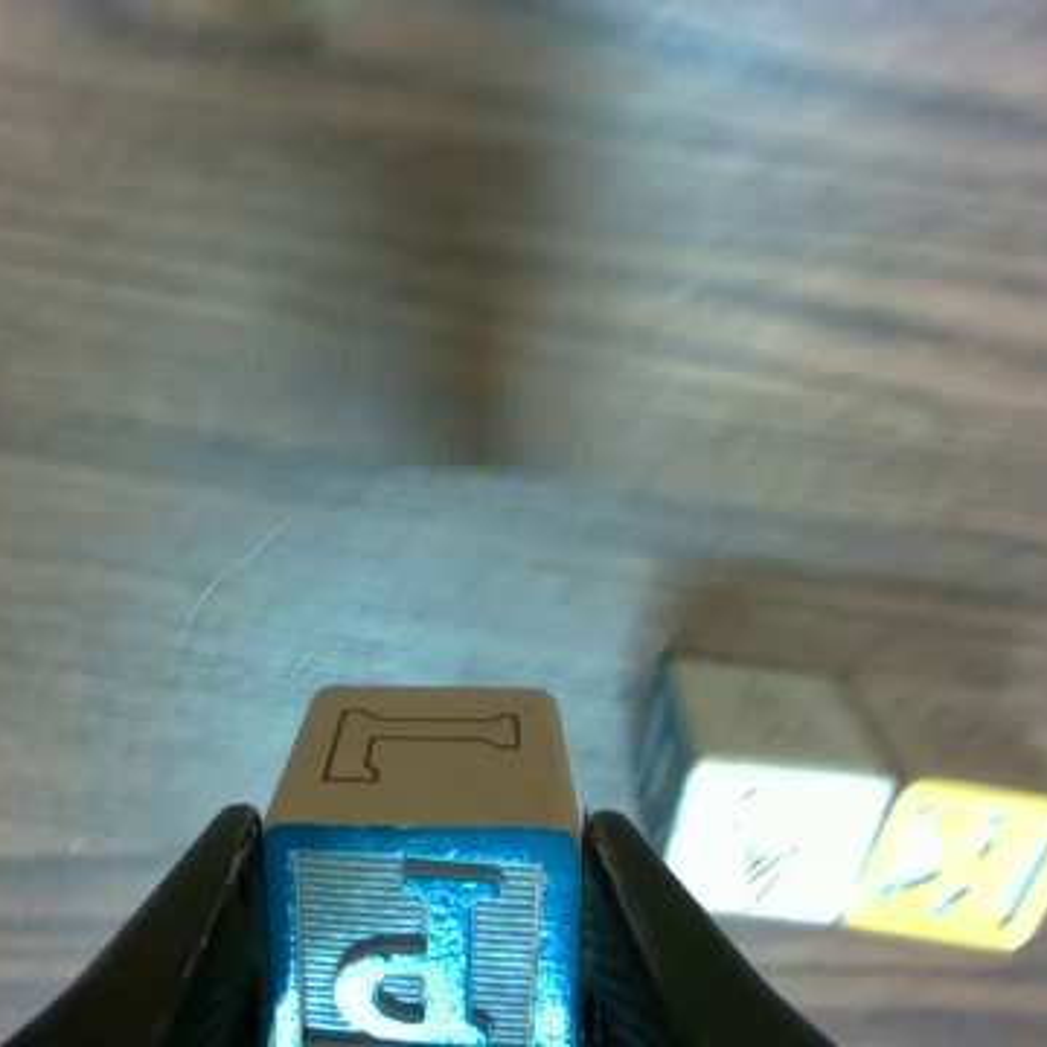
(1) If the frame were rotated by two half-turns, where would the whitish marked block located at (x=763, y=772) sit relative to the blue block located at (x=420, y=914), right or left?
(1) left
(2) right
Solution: (2)
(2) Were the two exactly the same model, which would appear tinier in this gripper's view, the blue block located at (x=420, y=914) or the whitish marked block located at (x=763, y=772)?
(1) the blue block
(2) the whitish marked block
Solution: (2)
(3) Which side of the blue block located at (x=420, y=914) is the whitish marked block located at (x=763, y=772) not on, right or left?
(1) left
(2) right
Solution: (1)
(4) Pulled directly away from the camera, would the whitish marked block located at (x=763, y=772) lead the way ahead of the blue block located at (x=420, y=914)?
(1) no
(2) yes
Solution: (2)
